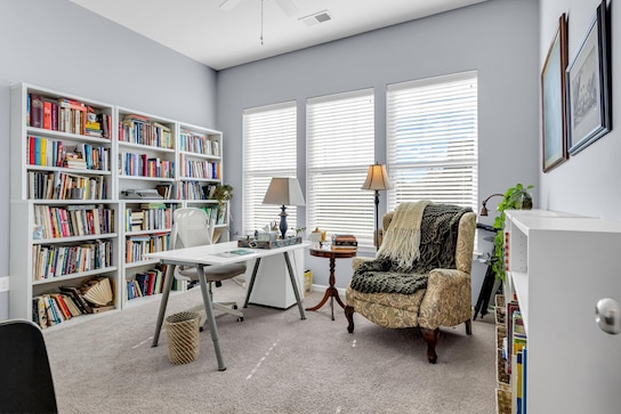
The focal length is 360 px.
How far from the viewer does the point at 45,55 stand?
314cm

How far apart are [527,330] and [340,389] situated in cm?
134

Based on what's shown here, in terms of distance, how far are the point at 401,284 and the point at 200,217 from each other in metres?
1.93

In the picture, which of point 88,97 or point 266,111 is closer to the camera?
point 88,97

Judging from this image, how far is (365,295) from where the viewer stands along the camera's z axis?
8.60 ft

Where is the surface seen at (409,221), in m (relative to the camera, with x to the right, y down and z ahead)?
(0.83, 0.12, 3.02)

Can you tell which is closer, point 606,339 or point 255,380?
point 606,339

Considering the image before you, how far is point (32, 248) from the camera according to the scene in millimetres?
2857

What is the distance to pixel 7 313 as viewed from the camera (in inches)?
117

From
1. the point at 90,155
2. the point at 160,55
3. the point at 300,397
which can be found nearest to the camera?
the point at 300,397

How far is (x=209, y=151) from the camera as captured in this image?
4.71 metres

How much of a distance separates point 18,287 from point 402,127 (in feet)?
12.2

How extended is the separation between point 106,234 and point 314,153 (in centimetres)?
235

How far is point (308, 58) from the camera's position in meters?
4.24

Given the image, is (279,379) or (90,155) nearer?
(279,379)

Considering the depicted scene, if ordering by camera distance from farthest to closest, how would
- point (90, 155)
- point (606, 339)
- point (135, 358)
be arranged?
point (90, 155)
point (135, 358)
point (606, 339)

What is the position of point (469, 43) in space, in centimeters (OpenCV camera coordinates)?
(150, -154, 334)

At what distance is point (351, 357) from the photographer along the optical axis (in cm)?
239

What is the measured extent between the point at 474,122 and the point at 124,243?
11.8 feet

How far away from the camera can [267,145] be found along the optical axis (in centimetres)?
466

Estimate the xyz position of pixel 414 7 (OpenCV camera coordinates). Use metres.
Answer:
(0.99, -1.90, 3.37)

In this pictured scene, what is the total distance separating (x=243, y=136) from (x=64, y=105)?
6.98 feet

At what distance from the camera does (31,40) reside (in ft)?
9.99
